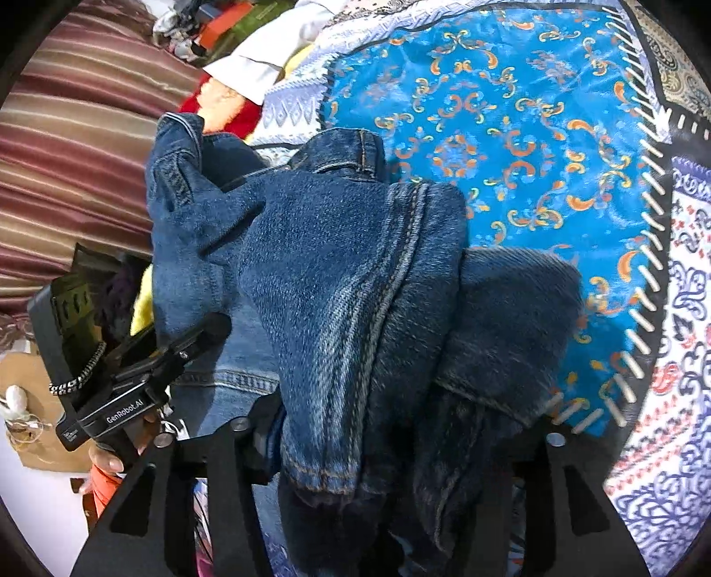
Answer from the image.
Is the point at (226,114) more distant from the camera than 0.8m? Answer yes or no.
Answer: No
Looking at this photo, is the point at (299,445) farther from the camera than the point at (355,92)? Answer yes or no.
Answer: No
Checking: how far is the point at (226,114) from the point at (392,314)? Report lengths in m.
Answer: It's about 0.454m.
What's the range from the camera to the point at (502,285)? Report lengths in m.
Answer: 0.082m from the camera.
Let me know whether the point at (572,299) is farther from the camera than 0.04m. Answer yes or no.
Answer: Yes
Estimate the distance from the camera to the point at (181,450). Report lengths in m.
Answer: It's roughly 0.065m from the lens.
